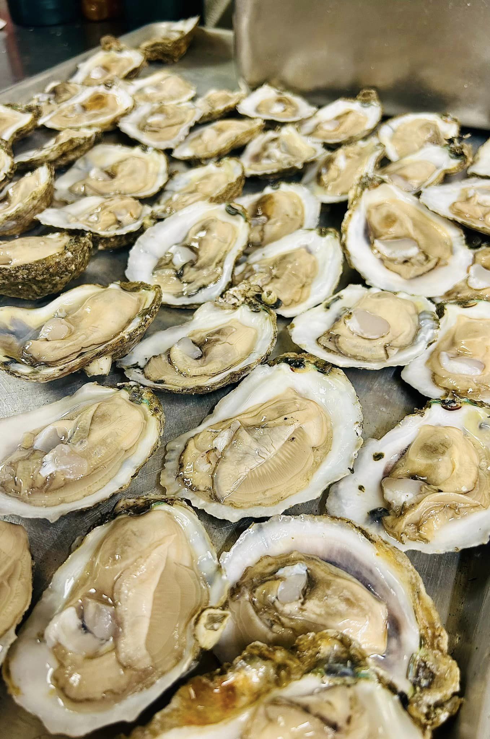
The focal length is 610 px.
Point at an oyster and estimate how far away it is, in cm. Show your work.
Position in the image: (338, 601)
Opposite edges: (232, 547), (458, 672)
Apparent size = sqrt((458 - 232)**2 + (672 - 547)**2) = 258 px
Physical size ~ 8.3 cm
Depth = focal length * physical size / apparent size = 610 * 8.3 / 258 = 19.6 cm
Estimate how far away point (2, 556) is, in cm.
20.1
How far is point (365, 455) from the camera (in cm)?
24.1
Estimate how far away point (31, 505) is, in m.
0.220
